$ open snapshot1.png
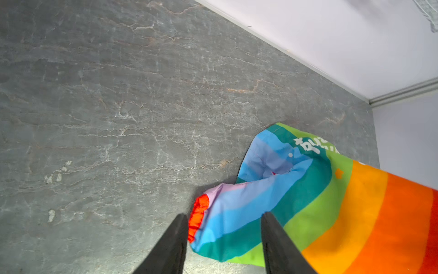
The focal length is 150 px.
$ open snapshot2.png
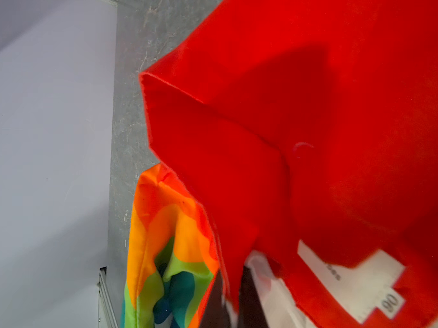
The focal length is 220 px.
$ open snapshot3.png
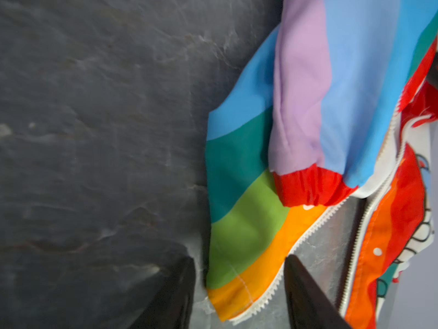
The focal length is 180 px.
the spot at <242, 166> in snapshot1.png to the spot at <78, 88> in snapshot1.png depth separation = 0.091 metres
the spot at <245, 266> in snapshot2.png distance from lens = 0.086 metres
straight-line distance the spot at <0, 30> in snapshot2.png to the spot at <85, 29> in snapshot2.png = 0.146 metres
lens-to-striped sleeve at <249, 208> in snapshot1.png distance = 0.260 metres
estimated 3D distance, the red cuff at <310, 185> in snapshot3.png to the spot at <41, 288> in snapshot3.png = 0.116 metres
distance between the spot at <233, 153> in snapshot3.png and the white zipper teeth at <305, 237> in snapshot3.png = 0.108 metres
